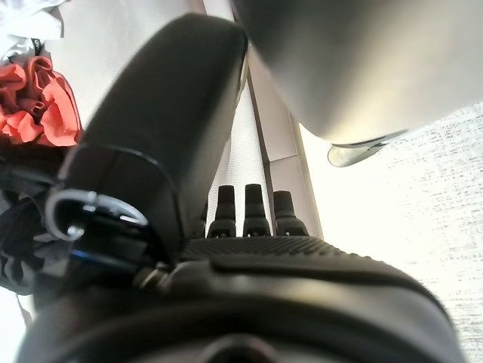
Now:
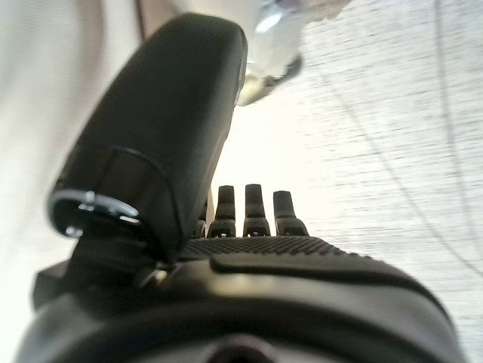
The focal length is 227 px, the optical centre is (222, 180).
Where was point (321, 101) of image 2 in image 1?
[472, 153]
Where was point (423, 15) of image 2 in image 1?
out of view
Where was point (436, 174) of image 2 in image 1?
out of view
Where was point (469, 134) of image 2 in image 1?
out of view
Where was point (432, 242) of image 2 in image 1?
out of view
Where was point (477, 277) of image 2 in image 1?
out of view
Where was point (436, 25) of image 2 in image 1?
out of view
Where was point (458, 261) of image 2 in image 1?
out of view
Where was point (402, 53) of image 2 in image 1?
out of view
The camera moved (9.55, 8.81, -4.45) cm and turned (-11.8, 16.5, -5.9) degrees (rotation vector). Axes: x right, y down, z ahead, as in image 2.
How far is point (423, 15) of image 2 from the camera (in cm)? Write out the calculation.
In image 1: out of view, so can't triangulate
Depth ≈ 47.3 cm
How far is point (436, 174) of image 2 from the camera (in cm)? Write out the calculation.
In image 1: out of view, so can't triangulate
Depth ≈ 53.3 cm
